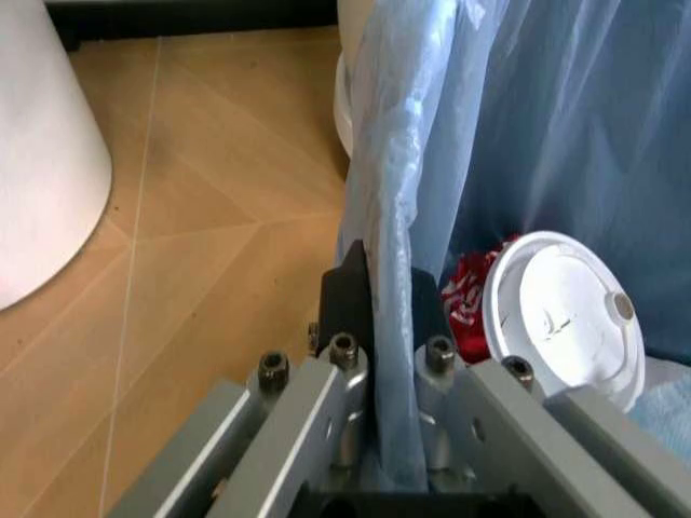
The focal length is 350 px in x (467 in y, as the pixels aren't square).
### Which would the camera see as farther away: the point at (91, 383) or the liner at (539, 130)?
The point at (91, 383).

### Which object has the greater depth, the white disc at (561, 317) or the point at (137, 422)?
The point at (137, 422).

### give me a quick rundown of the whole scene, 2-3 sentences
A gripper is at the edge of a translucent bluish plastic bag, with the plastic between its fingers. Inside the bag are a round white lid and something shiny and red with white markings. To the left is a tan tiled floor with part of a smooth white object standing on it.

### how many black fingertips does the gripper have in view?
There are two black fingertips in view.

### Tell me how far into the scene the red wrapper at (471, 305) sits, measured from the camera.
20.3 cm.

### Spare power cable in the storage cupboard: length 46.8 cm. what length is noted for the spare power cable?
The spare power cable is noted as 46.8 cm long.

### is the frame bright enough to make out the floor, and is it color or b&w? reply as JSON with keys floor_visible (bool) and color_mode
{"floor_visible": true, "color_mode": "color"}

